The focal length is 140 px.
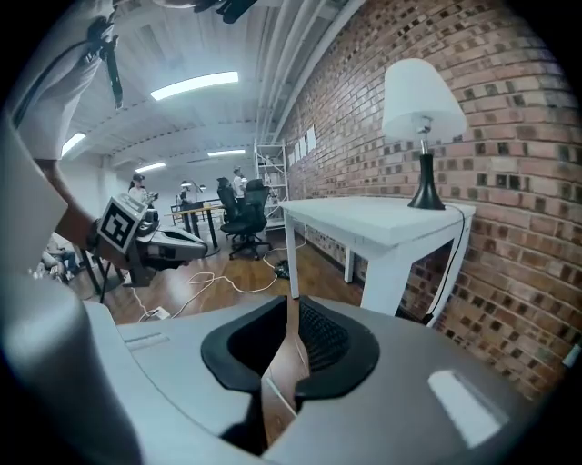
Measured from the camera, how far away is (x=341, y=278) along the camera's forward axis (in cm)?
122.0

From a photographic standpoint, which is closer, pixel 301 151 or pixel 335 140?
pixel 335 140

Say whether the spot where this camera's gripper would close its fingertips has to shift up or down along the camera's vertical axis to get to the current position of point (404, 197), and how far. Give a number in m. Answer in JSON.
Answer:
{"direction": "up", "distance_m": 0.225}

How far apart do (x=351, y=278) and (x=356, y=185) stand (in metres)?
0.795

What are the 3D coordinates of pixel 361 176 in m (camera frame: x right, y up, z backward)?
(0.508, 0.384, -0.909)

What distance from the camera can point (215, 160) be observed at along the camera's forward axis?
177.41 inches

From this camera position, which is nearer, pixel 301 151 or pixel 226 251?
pixel 301 151

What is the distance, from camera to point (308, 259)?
167.9cm

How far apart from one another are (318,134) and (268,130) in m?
2.516

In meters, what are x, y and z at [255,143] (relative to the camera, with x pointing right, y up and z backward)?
(-0.748, 1.730, -2.447)

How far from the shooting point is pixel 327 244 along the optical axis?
1.558 meters

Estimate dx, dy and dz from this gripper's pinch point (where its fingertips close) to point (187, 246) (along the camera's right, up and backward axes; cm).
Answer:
(-17.4, 2.2, -9.7)

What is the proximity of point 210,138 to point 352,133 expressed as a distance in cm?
415.0

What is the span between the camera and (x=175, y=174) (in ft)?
13.560

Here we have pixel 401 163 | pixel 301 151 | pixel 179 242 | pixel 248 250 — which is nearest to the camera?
pixel 179 242

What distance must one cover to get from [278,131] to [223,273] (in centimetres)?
334.9

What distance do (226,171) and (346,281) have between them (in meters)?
5.445

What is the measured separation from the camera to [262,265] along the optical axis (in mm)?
1588

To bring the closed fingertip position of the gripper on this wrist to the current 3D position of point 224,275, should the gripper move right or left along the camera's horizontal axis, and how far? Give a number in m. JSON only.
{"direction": "left", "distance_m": 0.749}

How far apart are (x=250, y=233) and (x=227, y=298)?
105.8 centimetres

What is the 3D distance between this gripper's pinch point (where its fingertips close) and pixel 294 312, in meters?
0.943

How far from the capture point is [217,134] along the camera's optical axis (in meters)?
3.193

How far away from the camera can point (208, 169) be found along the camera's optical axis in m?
4.517

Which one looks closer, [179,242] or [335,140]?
[179,242]

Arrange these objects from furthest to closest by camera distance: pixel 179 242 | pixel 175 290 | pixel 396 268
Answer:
pixel 175 290 > pixel 179 242 > pixel 396 268

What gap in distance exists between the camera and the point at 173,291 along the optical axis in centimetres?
106.2

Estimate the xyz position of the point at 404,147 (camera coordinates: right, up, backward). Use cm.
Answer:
(59.8, 43.5, -54.6)
